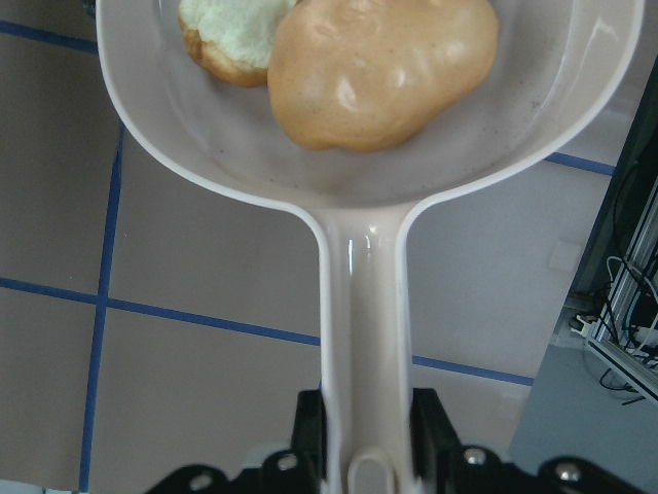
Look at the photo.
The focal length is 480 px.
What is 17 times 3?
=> 51
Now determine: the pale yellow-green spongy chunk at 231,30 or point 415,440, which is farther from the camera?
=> My answer is the pale yellow-green spongy chunk at 231,30.
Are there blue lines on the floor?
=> Yes, there are.
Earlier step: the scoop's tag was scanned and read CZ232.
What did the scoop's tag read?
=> CZ232
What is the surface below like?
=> It is a greyish-beige surface divided into large squares by blue lines.
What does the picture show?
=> A gripper holds a large white scoop or spoon with a shiny tan lump and a pale spongy piece in it, above a tiled surface.
